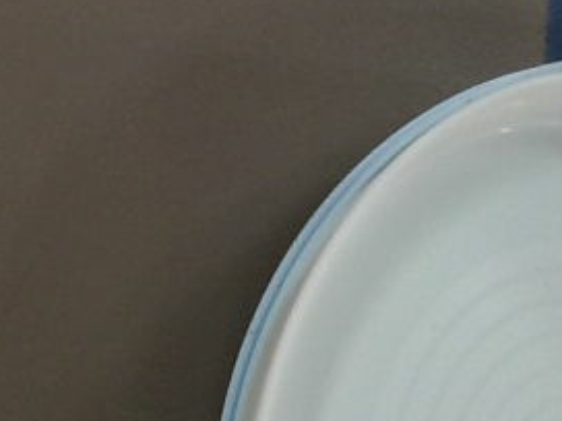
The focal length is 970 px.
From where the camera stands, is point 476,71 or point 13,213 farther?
point 476,71

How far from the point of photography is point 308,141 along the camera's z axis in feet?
0.722

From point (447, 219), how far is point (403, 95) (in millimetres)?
35

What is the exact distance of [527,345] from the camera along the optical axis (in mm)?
224

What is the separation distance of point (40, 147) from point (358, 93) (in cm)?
7.4

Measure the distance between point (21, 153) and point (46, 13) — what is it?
1.17 inches

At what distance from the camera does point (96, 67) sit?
0.662ft

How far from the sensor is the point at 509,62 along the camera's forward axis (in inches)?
9.43

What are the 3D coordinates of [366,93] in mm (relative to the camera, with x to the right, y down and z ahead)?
(19, -27, 225)

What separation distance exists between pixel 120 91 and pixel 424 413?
0.094 metres

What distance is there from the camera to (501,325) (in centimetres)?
22.0

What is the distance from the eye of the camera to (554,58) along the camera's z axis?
0.802 feet

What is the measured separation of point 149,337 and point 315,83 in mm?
67

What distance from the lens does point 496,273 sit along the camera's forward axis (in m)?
0.217

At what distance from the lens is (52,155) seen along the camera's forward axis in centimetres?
19.9

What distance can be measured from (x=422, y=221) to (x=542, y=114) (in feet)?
0.113

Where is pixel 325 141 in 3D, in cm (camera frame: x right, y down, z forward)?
(1.0, -1.6, 22.2)

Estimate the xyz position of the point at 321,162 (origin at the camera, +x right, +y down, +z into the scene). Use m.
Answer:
(0.009, -0.011, 0.221)

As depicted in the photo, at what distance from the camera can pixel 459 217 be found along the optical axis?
211 mm

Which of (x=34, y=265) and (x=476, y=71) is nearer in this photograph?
(x=34, y=265)
